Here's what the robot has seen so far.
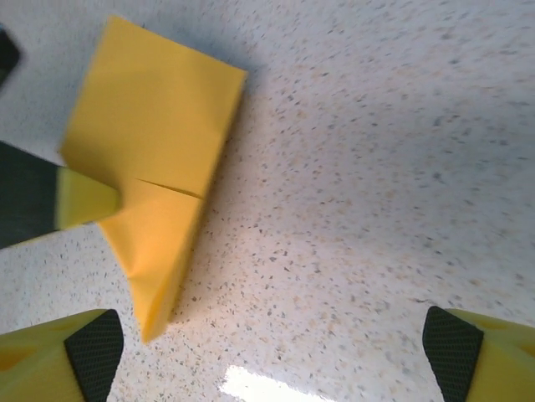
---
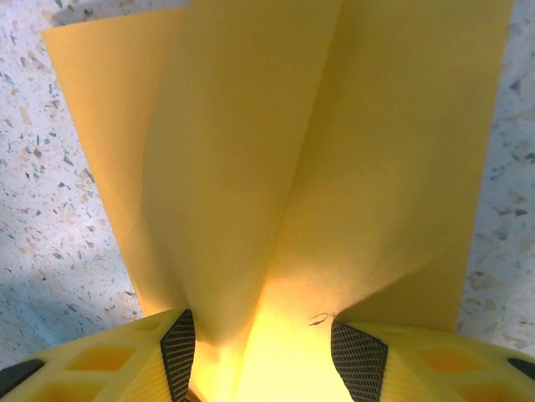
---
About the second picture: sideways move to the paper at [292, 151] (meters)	right: 0.004
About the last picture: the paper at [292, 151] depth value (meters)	0.069
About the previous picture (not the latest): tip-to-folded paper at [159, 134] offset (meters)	left: 0.073, then up: 0.019, then forward: 0.142
